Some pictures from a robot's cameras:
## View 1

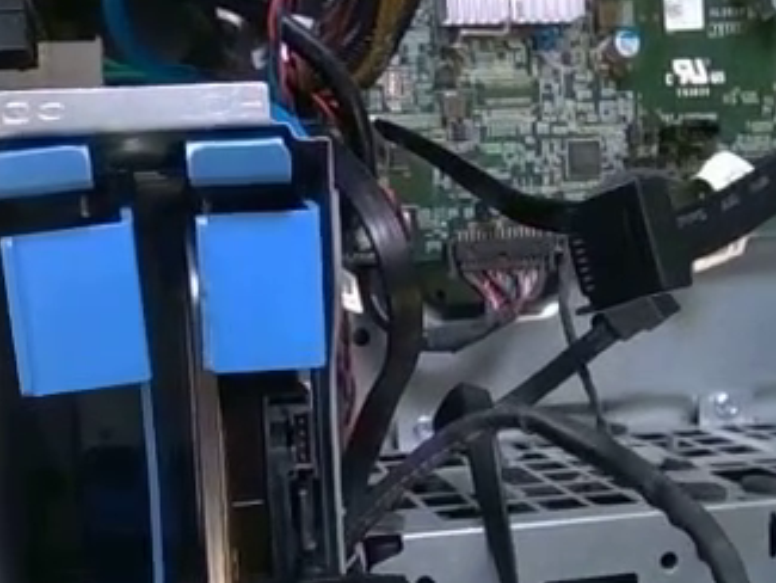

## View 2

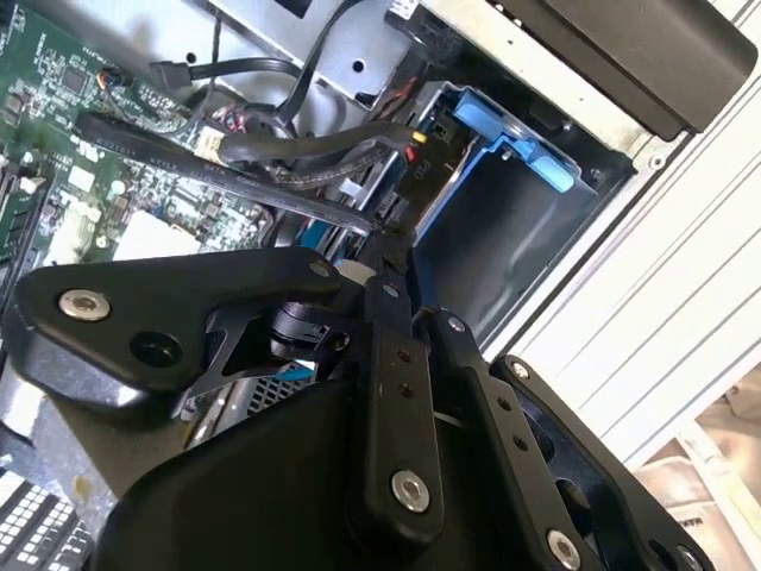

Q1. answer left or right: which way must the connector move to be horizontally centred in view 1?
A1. Left

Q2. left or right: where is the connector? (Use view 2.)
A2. Left

